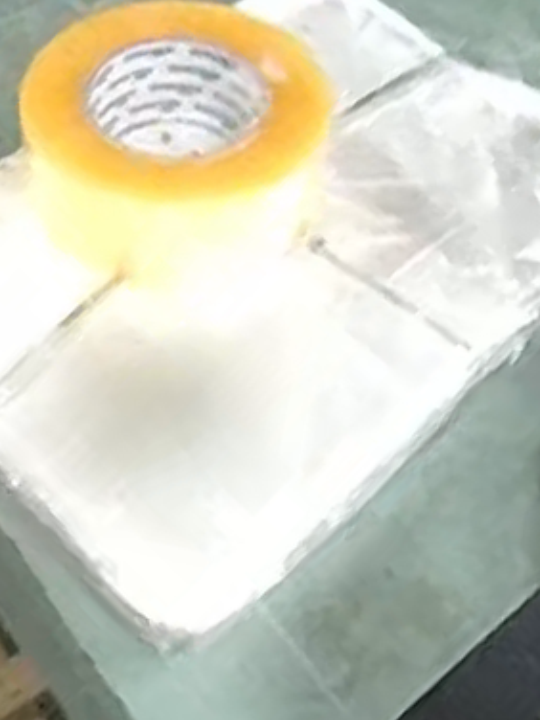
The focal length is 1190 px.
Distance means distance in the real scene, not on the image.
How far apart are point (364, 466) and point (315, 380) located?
4.2cm

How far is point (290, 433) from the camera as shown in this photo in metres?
0.478

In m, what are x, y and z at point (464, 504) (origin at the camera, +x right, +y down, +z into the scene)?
(0.078, 0.059, 0.496)

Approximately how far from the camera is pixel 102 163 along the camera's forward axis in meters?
0.525

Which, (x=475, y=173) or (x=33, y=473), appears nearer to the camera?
(x=33, y=473)

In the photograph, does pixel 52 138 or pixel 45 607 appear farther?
pixel 52 138

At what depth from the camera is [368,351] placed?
500mm

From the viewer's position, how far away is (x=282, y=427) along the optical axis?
0.479 meters

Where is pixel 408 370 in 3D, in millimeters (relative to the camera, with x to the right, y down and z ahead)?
(56, 4, 498)

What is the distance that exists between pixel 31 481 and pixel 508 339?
0.208m

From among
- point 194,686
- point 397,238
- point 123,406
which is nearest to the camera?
point 194,686

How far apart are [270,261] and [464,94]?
0.479 feet

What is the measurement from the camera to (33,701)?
103.2 centimetres

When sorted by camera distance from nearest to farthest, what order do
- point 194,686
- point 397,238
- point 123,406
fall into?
point 194,686 → point 123,406 → point 397,238

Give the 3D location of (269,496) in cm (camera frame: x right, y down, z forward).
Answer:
(-0.1, 5.3, 46.2)

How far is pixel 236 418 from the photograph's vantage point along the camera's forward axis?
0.481m

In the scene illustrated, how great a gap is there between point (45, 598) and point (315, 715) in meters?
0.109

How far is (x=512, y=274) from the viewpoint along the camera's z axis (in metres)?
0.527

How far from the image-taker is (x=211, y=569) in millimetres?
444

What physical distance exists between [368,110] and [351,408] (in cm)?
17.9

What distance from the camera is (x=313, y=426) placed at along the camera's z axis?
480mm

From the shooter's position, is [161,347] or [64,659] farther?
[161,347]

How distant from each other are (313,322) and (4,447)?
0.139m
